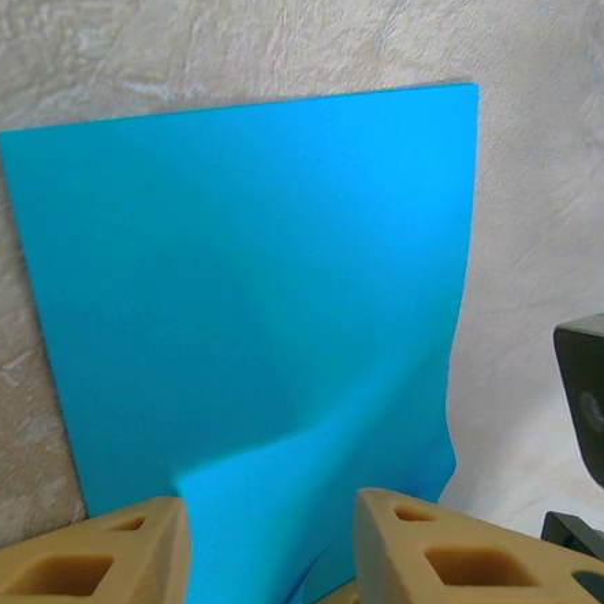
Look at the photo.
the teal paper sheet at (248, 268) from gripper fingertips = 0.04m.
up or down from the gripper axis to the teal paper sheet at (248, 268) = Up.
